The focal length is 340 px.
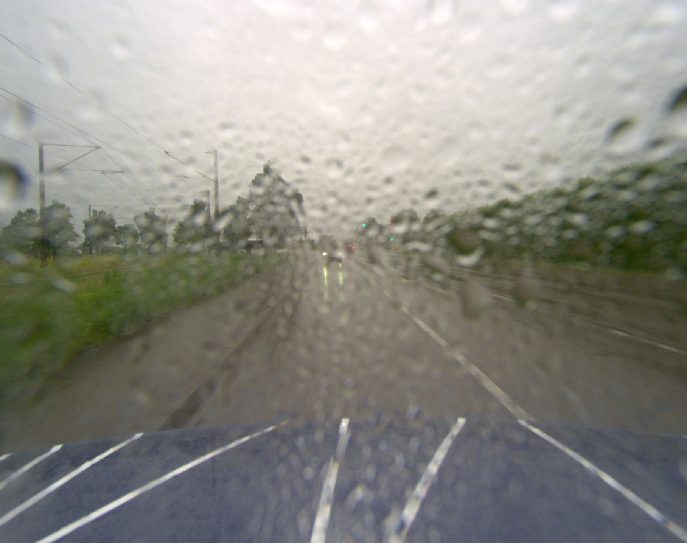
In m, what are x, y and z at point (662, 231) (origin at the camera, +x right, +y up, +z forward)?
(10.35, 1.31, 11.03)

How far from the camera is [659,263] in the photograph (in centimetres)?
1131

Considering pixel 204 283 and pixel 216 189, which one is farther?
pixel 216 189

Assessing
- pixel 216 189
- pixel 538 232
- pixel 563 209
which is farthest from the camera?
pixel 216 189

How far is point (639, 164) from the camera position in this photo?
12478 mm

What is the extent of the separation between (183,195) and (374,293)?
29.2 m

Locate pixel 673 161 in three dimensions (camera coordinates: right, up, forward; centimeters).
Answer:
(1041, 349, 1057)

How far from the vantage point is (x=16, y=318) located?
5.33 meters

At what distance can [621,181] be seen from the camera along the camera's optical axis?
40.5ft

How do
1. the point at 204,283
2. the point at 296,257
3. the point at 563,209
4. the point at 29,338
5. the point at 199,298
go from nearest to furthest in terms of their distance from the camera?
the point at 29,338
the point at 199,298
the point at 204,283
the point at 563,209
the point at 296,257

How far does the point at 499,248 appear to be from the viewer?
22450mm

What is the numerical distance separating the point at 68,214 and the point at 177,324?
5381 centimetres

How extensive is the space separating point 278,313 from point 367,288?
423cm

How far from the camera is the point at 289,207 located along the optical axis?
76.2ft

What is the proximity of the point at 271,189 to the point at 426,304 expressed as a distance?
58.8 ft

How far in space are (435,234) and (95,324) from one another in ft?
110

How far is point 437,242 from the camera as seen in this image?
1384 inches

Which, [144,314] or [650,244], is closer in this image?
[144,314]

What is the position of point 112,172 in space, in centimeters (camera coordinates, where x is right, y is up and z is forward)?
(-1319, 565, 1936)

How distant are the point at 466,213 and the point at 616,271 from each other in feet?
50.6

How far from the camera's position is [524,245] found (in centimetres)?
1962

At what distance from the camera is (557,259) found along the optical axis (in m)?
16.8

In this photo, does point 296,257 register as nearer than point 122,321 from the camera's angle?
No
